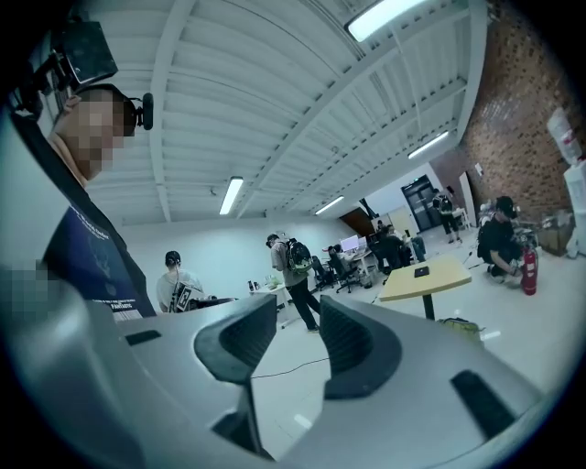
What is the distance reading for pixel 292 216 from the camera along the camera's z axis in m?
4.71

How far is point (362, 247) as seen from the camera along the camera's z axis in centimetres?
355.4

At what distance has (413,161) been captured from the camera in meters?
2.97

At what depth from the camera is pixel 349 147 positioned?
94.59 inches

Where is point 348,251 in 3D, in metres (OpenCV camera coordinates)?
(1.633, 0.584, 4.003)

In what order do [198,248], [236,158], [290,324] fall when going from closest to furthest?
[236,158] → [290,324] → [198,248]

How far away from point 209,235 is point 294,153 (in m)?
2.61

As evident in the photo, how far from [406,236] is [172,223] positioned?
524.8cm

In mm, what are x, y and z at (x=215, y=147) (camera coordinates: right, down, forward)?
(-1084, -1175, 1589)

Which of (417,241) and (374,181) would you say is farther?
(374,181)

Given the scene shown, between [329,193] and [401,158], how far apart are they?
239.4 cm

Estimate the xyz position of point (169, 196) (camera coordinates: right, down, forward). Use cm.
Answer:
(-235.8, -67.6, 206.7)

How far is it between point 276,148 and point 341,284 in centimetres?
354.2

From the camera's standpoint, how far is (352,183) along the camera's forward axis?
4.15m

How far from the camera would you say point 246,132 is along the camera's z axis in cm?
155.3

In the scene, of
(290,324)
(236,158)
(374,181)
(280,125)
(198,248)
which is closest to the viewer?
(280,125)

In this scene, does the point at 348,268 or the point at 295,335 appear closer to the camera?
the point at 295,335

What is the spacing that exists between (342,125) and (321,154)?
68.3 centimetres

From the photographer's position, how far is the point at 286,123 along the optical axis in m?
1.59

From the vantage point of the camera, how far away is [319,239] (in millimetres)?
5061

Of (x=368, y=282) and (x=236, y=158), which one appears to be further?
(x=368, y=282)

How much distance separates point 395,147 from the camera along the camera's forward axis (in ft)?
8.62

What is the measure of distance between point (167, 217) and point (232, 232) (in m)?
1.55
